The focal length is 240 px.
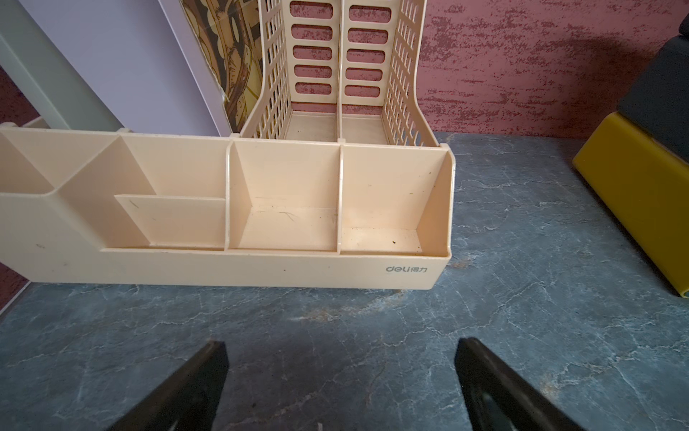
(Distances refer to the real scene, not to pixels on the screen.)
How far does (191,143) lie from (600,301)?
361mm

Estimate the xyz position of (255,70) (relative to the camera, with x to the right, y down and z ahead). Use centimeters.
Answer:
(-9.6, -15.0, 26.9)

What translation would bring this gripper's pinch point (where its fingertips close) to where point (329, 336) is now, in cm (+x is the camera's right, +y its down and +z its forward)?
(-0.9, 3.5, 8.5)

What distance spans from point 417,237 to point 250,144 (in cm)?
16.8

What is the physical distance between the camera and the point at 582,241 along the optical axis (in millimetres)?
259

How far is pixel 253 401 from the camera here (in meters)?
0.152

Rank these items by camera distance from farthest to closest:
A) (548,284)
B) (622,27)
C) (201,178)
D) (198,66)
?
(622,27) > (548,284) > (201,178) > (198,66)

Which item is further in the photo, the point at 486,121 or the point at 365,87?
the point at 486,121

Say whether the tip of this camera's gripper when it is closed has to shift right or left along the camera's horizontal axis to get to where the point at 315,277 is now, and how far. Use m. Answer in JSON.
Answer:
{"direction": "left", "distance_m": 0.020}

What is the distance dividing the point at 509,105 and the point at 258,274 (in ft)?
1.568

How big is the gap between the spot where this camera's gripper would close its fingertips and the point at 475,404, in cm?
4.9

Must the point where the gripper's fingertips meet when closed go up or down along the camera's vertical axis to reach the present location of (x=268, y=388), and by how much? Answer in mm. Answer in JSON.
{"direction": "down", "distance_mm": 56}

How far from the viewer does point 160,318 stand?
182 millimetres

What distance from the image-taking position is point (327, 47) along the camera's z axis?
1.177 feet

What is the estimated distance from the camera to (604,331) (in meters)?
0.195

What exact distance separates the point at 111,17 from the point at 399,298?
25.8 centimetres

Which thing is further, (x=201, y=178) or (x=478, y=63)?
(x=478, y=63)

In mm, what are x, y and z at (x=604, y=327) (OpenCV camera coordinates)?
(215, 87, 197)

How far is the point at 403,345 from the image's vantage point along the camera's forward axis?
0.589 feet

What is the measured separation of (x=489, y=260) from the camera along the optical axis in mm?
236

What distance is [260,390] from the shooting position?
0.156m

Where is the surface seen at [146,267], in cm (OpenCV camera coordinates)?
(-14.3, 3.7, 17.7)

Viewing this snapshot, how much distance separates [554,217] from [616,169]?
0.089 m

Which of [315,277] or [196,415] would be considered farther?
[315,277]

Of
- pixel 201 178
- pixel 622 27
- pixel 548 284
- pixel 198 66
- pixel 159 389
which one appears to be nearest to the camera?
pixel 159 389

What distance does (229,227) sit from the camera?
0.570ft

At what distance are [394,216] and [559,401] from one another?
0.165 metres
